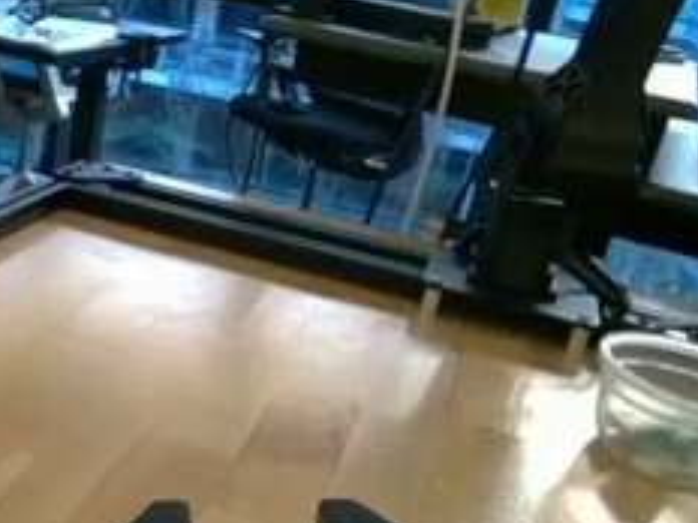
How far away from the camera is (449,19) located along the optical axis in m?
1.138

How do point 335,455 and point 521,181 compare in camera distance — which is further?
point 521,181

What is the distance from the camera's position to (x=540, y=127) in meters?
0.726

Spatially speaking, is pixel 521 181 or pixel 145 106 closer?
pixel 521 181

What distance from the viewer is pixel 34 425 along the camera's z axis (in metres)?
0.446

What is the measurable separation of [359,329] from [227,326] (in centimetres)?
9.7

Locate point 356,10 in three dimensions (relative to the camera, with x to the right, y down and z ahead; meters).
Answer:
(0.000, -0.288, 1.192)

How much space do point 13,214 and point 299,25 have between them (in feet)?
1.692

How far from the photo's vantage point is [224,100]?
10.021 feet

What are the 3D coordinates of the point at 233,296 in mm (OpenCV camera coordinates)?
(-82, 24, 677)

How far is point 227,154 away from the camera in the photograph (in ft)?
10.110

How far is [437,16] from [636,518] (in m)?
0.750

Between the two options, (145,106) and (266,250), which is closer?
(266,250)

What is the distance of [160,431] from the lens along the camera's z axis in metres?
0.472

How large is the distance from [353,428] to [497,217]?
268mm

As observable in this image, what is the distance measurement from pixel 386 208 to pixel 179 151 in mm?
1009

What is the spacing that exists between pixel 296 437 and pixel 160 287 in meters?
0.199

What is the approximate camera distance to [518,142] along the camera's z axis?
2.442 ft

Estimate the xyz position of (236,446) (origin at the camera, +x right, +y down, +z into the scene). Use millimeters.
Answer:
(-56, 92, 478)

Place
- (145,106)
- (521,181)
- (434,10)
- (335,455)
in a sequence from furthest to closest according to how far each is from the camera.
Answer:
(145,106)
(434,10)
(521,181)
(335,455)

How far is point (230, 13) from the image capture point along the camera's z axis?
9.827ft

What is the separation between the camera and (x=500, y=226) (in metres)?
0.749

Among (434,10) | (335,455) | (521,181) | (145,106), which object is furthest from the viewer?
(145,106)
